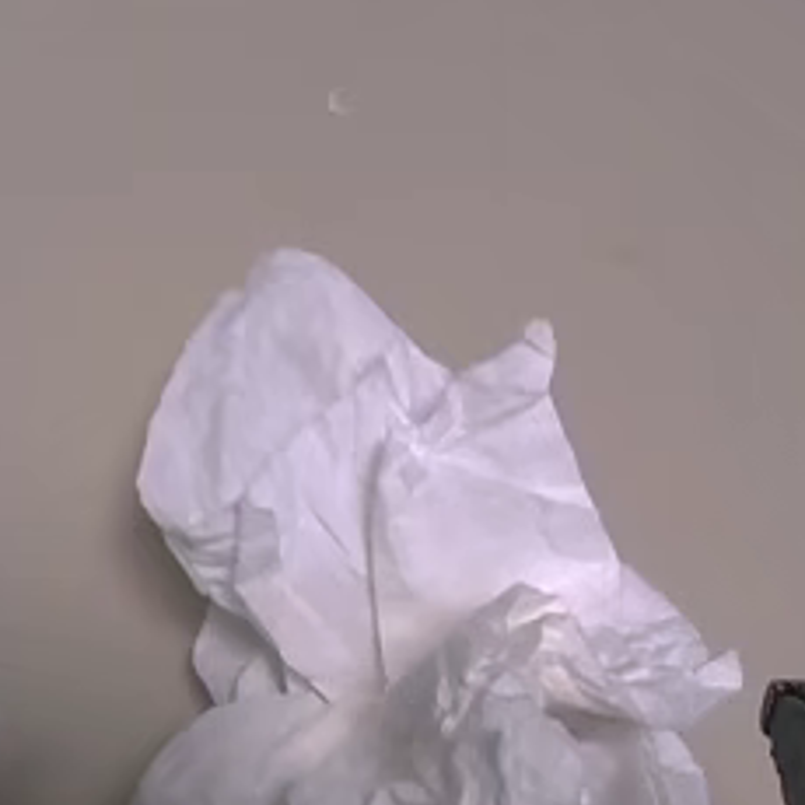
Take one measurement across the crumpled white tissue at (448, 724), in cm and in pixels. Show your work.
Actual span ≈ 5.4 cm
Edges: (198, 715), (685, 734)
Span in the image = √((685 - 198)² + (734 - 715)²) = 487 px
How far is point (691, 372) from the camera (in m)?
0.199
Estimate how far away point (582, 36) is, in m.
0.231
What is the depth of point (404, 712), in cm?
14.5
